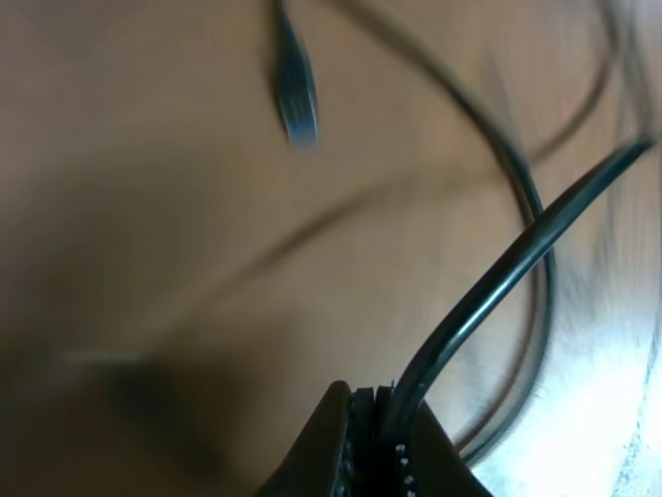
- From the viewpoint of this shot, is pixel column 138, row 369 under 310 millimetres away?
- Yes
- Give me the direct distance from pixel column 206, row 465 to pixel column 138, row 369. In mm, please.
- 38 millimetres
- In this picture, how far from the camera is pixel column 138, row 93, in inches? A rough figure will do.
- 7 inches
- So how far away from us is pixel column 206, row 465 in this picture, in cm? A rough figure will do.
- 15 centimetres
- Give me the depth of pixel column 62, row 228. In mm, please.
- 165 millimetres
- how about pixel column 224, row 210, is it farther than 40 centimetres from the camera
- No
